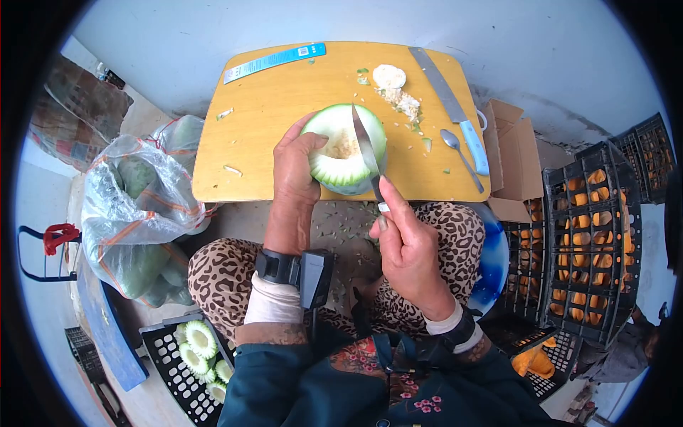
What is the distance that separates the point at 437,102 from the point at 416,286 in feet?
1.224

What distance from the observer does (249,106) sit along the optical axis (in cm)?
37.0

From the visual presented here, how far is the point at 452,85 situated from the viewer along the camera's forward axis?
387 mm

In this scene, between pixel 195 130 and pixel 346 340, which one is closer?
pixel 346 340

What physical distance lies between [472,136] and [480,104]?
0.398 m

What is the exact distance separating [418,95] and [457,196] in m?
0.220

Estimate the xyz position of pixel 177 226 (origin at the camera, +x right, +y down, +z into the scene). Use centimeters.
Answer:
(-37.5, 1.4, 36.7)

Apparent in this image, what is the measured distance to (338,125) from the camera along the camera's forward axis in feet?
0.894

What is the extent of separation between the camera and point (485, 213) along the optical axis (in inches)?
20.74

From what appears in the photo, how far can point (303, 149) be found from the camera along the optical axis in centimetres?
23.2

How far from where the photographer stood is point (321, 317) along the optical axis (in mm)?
381

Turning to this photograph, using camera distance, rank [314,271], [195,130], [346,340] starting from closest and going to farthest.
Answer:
[314,271] → [346,340] → [195,130]

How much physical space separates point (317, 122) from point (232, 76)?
1.077 feet

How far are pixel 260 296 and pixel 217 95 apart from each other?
0.445 m

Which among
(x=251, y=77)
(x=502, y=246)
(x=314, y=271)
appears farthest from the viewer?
(x=502, y=246)

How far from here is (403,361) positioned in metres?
0.239

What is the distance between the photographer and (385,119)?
375 millimetres

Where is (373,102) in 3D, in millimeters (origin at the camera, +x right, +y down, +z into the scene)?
(46, -225, 376)

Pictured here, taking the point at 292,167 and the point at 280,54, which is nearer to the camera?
the point at 292,167

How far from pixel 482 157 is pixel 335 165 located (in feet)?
0.965

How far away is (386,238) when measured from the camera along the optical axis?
23.1cm

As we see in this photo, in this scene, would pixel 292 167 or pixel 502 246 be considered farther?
pixel 502 246

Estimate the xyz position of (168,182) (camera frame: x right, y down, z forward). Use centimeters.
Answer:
(-44.3, -9.1, 39.3)
